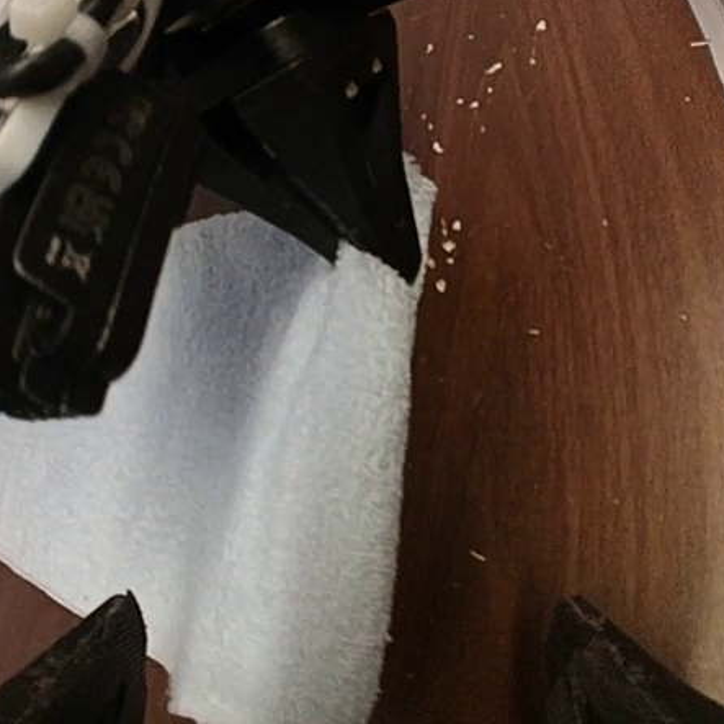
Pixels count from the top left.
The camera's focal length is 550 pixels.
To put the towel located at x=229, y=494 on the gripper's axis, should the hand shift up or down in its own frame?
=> down
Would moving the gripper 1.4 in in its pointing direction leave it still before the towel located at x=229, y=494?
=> yes
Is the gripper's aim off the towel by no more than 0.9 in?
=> no
